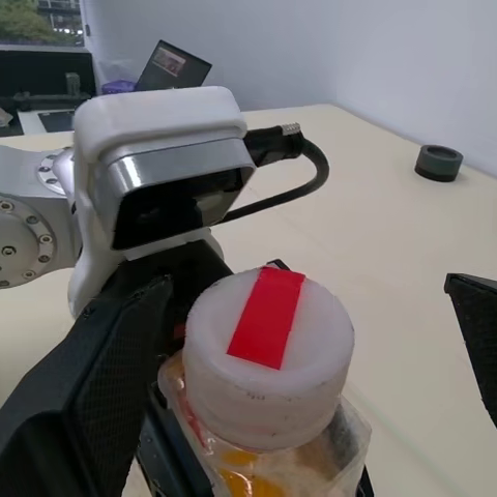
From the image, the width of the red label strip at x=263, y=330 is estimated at 1.1 centimeters.
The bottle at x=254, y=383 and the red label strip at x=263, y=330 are 1.3 centimeters apart.
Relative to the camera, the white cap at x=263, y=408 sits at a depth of 8.0 centimeters.
